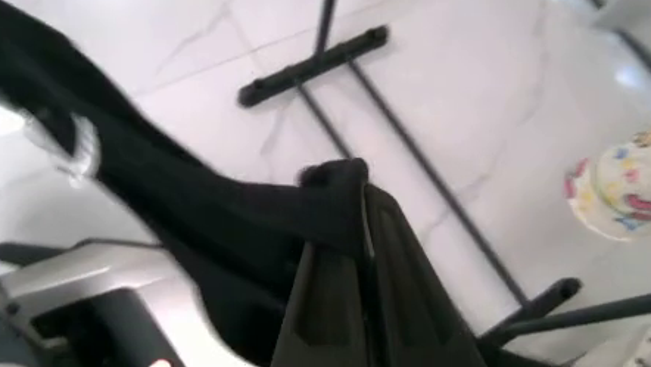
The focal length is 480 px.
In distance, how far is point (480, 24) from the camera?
1256mm

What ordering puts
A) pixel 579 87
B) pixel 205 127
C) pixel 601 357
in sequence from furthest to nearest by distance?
pixel 579 87, pixel 205 127, pixel 601 357

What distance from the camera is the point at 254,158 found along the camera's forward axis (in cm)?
102.7

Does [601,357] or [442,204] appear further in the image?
[442,204]

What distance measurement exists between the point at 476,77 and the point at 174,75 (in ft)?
2.365

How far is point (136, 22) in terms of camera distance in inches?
44.01

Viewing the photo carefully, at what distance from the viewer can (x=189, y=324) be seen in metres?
0.642

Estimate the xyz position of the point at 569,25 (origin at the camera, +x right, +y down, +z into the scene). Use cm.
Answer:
(64.5, -41.7, 129.3)

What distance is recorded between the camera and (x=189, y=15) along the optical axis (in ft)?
3.758

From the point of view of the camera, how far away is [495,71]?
1206mm

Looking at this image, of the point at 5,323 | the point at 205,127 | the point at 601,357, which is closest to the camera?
the point at 5,323

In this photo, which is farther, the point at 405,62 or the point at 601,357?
the point at 405,62

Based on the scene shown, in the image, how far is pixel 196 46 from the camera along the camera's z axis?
1116 mm

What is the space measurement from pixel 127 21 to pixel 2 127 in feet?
1.203

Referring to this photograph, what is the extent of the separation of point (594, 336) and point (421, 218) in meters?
0.430

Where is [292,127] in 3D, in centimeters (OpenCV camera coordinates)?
(-7.6, -12.4, 106.8)

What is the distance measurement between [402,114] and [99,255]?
0.729 meters

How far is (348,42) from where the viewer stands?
1.140m

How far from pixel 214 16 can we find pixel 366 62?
0.380 m

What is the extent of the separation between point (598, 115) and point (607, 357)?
80.3 centimetres

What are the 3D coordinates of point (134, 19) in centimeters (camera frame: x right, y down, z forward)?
(-44.9, -38.4, 112.1)

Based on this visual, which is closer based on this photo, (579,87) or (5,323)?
(5,323)

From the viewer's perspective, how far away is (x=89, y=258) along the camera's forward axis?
662mm
